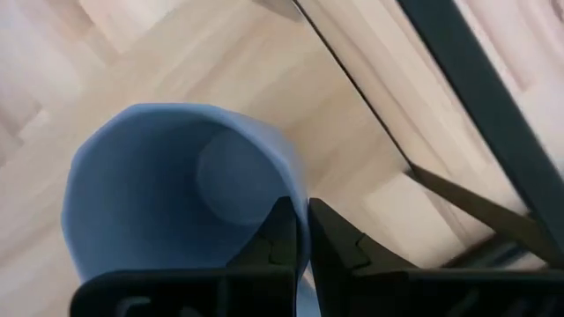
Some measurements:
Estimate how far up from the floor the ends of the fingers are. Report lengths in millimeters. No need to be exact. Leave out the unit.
107
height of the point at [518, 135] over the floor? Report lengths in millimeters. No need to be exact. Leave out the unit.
137
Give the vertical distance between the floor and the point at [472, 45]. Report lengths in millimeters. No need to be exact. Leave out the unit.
136
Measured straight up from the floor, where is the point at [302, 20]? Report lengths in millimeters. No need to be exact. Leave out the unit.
0
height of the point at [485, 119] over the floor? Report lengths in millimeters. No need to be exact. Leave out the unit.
137
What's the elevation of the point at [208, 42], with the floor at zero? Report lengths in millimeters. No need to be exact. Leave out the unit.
0
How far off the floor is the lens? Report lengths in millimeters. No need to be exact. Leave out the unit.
212
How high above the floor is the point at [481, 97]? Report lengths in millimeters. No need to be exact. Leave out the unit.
137
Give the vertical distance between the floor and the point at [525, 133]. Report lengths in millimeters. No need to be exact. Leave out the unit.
137
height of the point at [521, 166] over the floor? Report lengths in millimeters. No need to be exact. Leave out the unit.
137
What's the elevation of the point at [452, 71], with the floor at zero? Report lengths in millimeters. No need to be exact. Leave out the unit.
136
